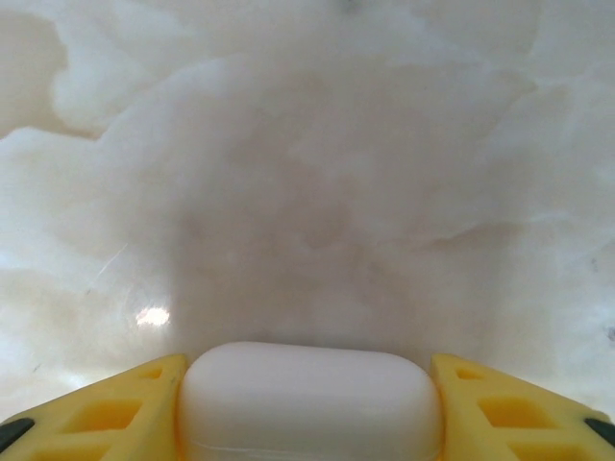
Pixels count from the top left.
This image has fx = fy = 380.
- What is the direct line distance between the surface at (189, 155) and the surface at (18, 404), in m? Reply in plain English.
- It's about 0.088 m.
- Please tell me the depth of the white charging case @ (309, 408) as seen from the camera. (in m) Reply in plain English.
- 0.071 m.
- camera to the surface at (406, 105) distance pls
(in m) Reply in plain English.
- I'd say 0.079 m.
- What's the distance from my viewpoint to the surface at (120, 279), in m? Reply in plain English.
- It's roughly 0.093 m from the lens.
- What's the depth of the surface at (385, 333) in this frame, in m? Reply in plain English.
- I'd estimate 0.095 m.
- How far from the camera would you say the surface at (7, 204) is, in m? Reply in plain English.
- Roughly 0.088 m from the viewpoint.
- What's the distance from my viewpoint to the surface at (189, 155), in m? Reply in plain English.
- About 0.083 m.
